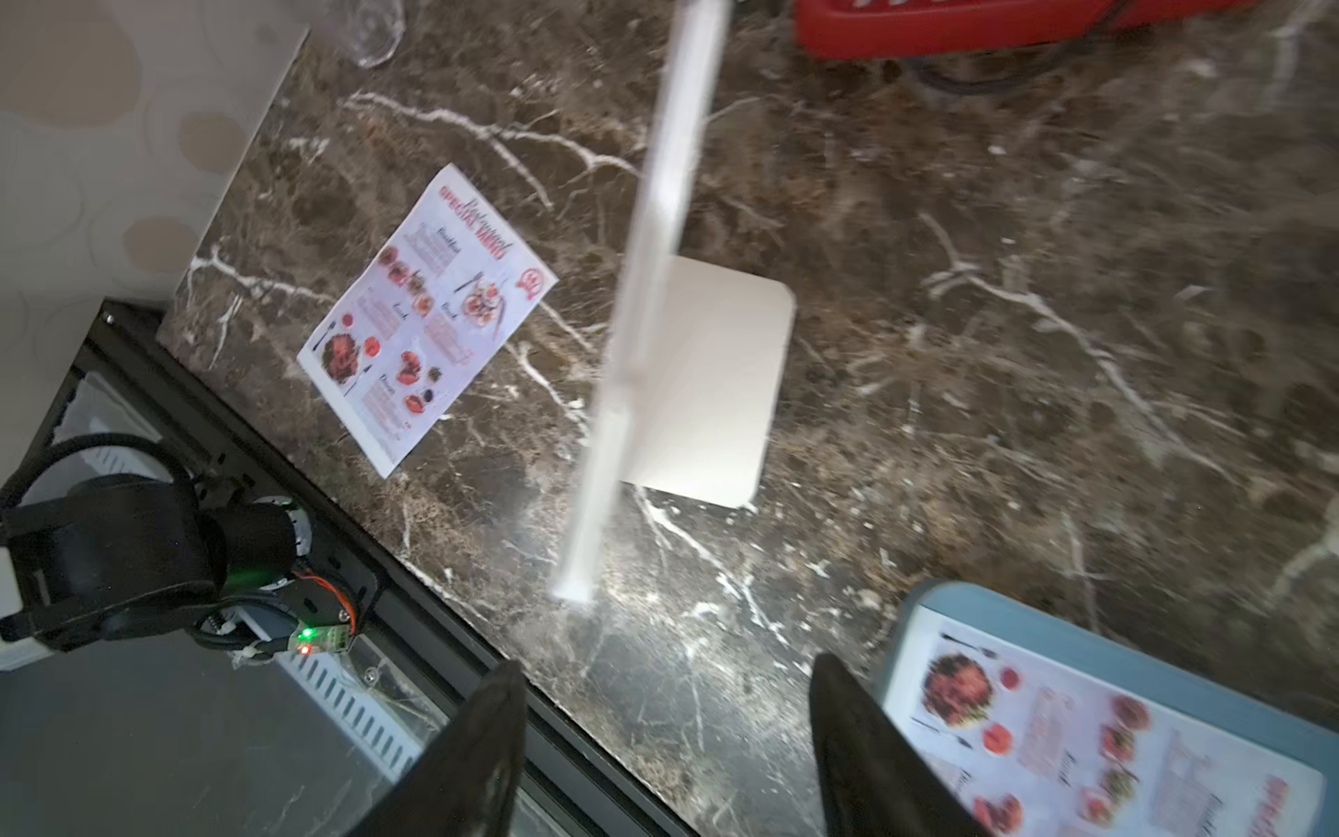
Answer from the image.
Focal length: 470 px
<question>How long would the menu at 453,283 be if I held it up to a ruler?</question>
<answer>around 209 mm</answer>
